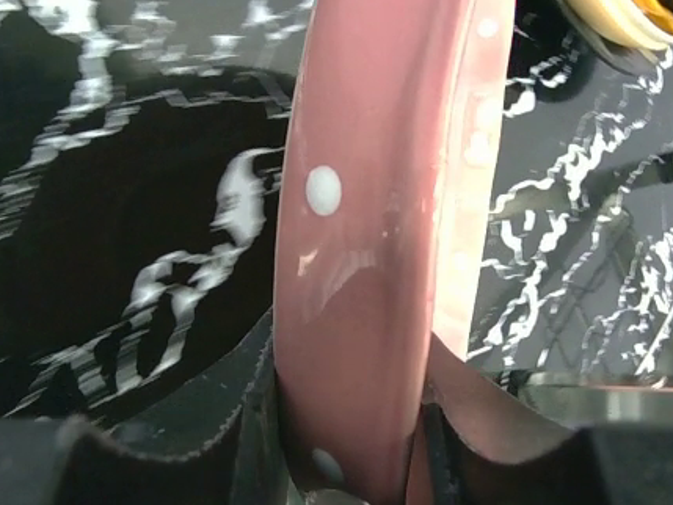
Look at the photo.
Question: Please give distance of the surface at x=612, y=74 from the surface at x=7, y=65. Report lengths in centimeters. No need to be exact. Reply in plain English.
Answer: The actual distance between the surface at x=612, y=74 and the surface at x=7, y=65 is close to 37 centimeters.

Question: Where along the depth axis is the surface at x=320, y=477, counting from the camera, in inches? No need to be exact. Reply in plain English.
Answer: From where the picture was taken, the surface at x=320, y=477 is about 4 inches away.

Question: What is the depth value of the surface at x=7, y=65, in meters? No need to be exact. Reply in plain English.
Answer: The range from the camera to the surface at x=7, y=65 is 0.16 meters.

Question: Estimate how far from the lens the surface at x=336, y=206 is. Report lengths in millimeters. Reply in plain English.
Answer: The range from the camera to the surface at x=336, y=206 is 91 millimeters.

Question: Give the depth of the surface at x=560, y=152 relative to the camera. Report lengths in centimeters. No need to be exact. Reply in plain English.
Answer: The surface at x=560, y=152 appears at a camera distance of 34 centimeters.

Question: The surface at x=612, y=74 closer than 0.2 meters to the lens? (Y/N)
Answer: N

